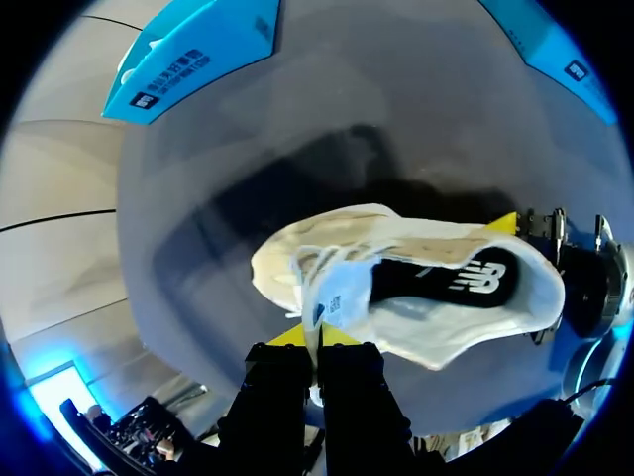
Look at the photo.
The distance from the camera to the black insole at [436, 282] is 163 mm.
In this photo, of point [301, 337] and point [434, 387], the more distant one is point [434, 387].
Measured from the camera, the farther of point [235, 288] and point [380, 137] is point [235, 288].
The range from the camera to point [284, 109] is 222 mm.
